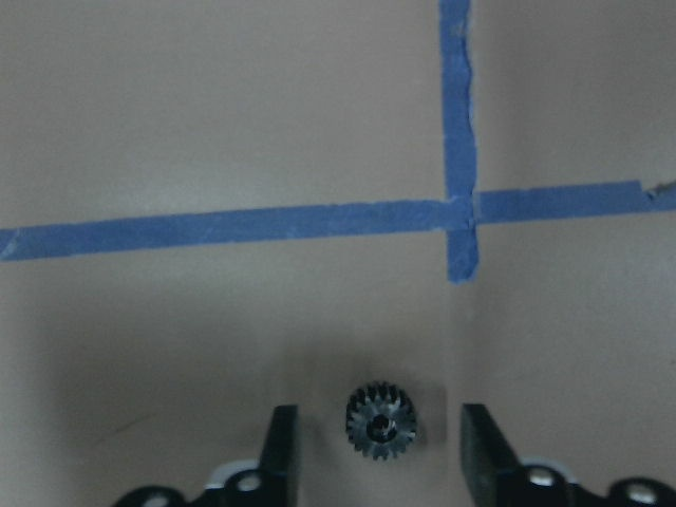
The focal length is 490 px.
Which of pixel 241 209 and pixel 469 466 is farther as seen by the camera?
pixel 241 209

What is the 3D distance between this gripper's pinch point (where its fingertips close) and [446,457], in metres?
0.025

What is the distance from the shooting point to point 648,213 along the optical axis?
152 millimetres

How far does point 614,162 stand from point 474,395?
0.279 ft

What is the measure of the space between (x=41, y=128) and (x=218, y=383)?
96 millimetres

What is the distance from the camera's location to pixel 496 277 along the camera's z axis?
15.5 centimetres

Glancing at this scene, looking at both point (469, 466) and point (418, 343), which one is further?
point (418, 343)

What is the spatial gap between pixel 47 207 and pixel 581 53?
0.169m

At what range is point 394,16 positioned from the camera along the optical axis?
14.3cm

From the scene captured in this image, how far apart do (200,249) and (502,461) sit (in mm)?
103

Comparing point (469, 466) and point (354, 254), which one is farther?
point (354, 254)

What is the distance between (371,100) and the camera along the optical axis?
14.7cm

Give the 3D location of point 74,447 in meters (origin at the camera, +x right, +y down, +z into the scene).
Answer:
(-0.089, 0.064, 0.164)

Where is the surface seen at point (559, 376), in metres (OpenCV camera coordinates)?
(0.071, 0.040, 0.160)

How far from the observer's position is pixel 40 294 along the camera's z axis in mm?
156

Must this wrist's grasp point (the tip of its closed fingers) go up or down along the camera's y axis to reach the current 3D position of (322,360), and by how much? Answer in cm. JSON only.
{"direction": "up", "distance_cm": 2.3}

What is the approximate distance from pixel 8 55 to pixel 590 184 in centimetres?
18.0

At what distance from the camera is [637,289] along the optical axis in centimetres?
15.6

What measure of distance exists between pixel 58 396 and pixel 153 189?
76 mm

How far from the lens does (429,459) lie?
0.164 metres

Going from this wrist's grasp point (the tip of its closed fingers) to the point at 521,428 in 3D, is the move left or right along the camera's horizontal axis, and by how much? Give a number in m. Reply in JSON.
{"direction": "right", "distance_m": 0.047}

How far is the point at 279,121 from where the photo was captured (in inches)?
5.82

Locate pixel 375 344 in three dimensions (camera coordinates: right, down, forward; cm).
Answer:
(1.1, 2.9, 15.8)

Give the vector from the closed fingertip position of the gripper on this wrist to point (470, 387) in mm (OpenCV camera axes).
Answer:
(30, -14, 0)

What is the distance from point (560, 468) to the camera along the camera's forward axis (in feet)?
0.540
